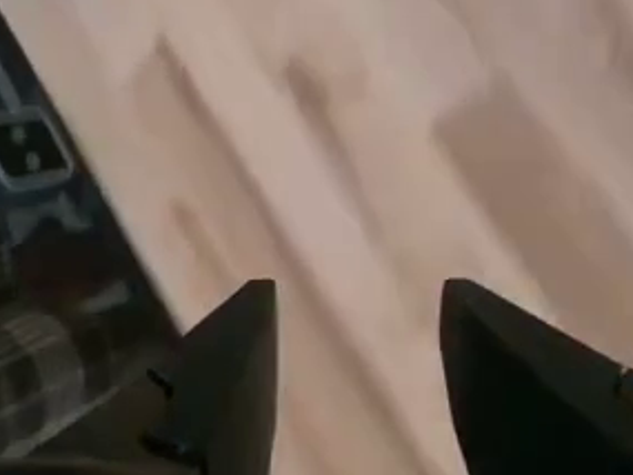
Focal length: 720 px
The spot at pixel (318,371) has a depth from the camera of 36.4 centimeters.
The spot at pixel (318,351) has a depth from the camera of 36.1 centimeters.
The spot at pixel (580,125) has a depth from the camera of 27.2 centimeters.
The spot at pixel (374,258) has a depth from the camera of 33.2 centimeters.
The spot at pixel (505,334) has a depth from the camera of 8.8 centimeters.
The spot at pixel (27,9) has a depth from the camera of 41.1 centimeters.
